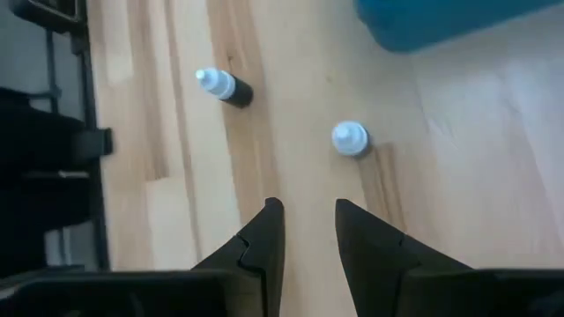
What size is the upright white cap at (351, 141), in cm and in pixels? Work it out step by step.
Real span ≈ 1.8 cm
Edges: (351, 121), (351, 156)
Apparent span = 156 − 121 = 35 px
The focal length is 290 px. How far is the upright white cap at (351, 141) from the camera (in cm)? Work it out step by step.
Depth = focal length × real span / apparent span = 290 × 1.8 / 35 = 14.9 cm
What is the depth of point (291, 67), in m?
0.20
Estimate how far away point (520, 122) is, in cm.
15.0
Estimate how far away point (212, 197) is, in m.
0.22
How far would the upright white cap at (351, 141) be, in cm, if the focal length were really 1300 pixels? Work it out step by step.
Depth = focal length × real span / apparent span = 1300 × 1.8 / 35 = 66.9 cm
